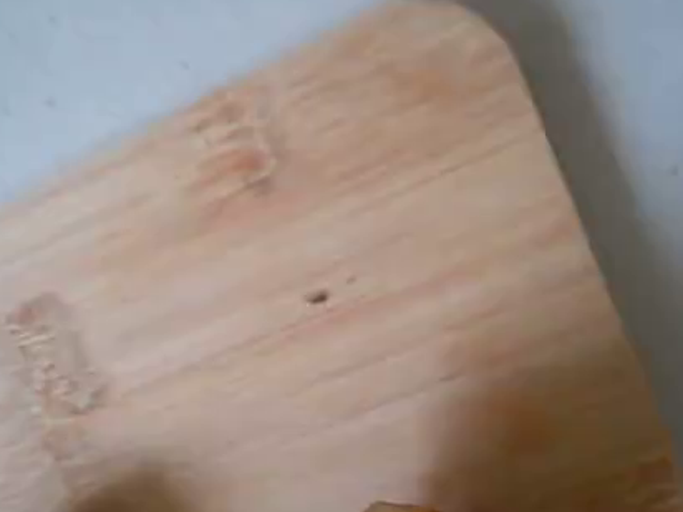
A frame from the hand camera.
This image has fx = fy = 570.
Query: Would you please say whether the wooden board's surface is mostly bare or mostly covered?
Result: Mostly bare
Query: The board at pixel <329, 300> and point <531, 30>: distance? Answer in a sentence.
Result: They're about 5.5 centimeters apart.
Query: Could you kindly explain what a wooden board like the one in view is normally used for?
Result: It is normally used as a surface for cutting or preparing food.
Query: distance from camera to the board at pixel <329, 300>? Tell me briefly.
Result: Depth: 9.9 centimeters.
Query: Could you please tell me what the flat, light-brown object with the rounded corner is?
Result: A wooden board
